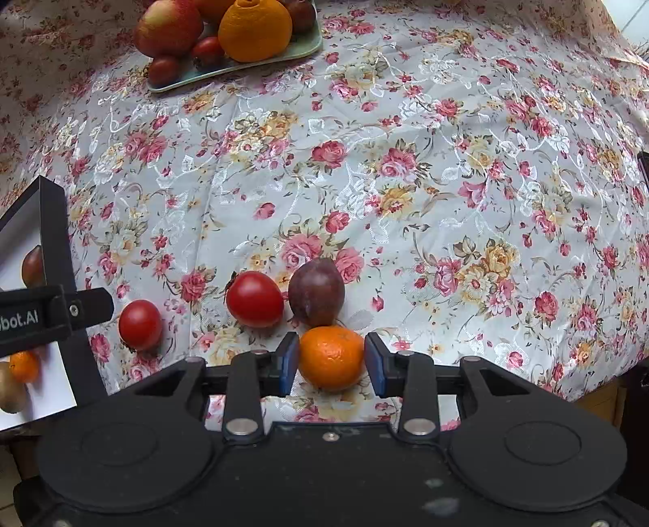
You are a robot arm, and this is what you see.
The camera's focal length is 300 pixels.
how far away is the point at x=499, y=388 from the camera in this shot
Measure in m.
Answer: 0.074 meters
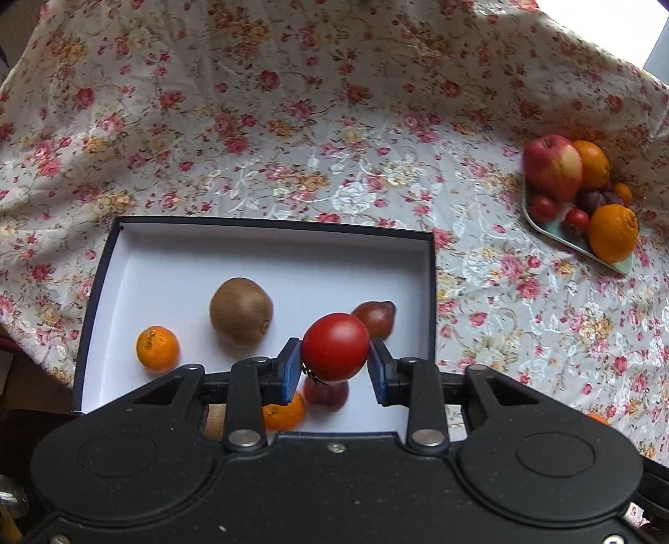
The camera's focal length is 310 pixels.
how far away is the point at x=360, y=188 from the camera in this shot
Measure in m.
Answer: 0.322 meters
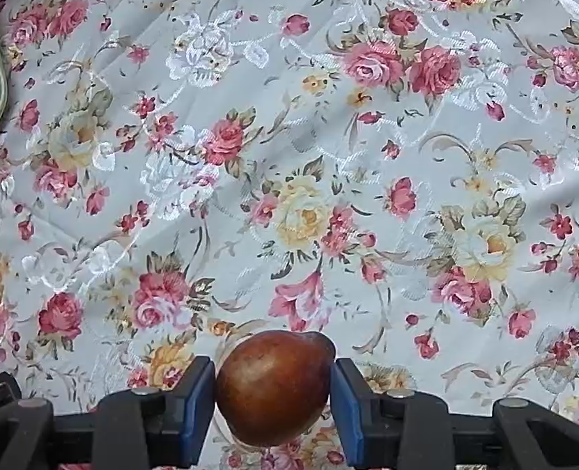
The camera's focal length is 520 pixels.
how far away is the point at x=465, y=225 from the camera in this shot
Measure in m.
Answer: 0.222 meters
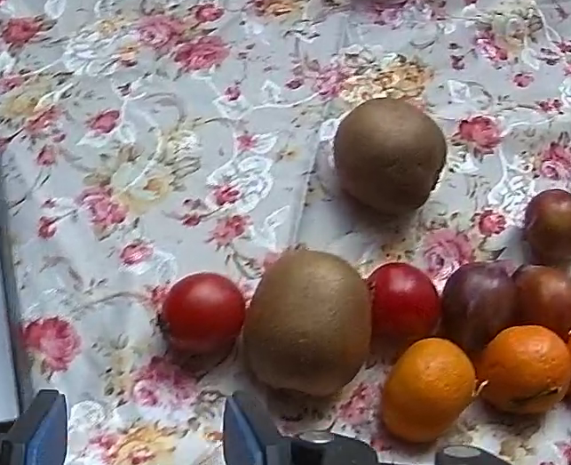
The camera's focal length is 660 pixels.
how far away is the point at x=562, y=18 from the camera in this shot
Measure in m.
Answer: 0.408 meters
